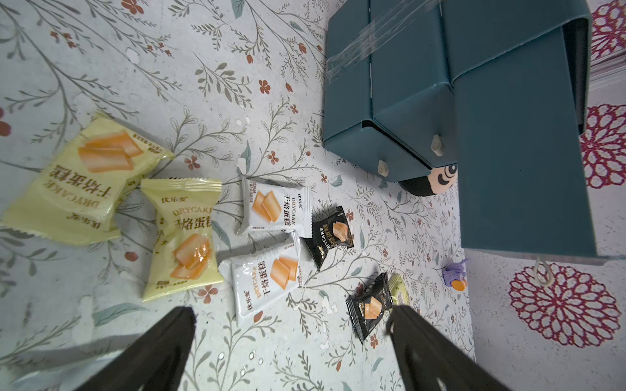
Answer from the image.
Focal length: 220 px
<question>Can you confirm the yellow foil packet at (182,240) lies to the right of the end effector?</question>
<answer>No</answer>
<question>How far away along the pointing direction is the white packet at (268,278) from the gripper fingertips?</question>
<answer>Around 0.084 metres to go.</answer>
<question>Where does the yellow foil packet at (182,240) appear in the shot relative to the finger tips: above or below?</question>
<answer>The yellow foil packet at (182,240) appears above the finger tips in the shot.</answer>
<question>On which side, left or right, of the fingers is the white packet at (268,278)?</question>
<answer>Left for the white packet at (268,278).</answer>
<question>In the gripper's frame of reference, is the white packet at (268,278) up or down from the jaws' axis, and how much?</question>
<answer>Go 0.067 metres down.</answer>
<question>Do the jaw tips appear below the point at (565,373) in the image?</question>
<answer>No.</answer>
